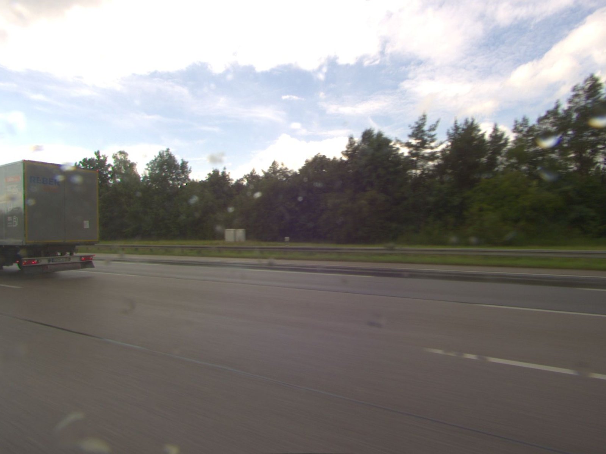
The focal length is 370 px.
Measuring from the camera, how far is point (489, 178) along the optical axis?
33564 mm

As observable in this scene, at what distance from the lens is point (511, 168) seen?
36.2 meters

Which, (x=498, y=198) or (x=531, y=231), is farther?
(x=498, y=198)

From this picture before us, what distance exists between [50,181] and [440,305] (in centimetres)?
1258

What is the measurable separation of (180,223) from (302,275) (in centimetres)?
3375

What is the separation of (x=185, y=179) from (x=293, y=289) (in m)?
46.3

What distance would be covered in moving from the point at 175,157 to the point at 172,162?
2.90 meters

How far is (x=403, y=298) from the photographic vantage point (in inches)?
342

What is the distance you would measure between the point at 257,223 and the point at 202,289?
2842cm

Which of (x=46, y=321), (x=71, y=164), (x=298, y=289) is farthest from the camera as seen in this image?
(x=71, y=164)

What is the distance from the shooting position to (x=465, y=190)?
32.8 m

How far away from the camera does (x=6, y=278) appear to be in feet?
38.3

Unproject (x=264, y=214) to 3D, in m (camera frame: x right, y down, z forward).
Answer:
(-4.12, -1.28, 39.45)

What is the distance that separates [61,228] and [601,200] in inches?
1469

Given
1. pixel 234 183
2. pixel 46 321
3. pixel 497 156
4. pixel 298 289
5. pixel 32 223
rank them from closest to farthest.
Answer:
pixel 46 321 < pixel 298 289 < pixel 32 223 < pixel 497 156 < pixel 234 183

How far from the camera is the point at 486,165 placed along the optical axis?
38358 mm

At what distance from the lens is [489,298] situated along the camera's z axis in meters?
8.76

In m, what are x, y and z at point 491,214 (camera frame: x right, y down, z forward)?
(13.83, -0.89, 27.22)

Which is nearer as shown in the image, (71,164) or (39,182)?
(39,182)

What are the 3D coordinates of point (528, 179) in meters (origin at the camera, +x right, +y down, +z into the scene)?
(18.54, -3.76, 30.49)

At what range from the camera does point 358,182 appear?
38.4 meters

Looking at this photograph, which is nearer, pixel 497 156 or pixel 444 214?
pixel 444 214

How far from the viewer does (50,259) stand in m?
12.5
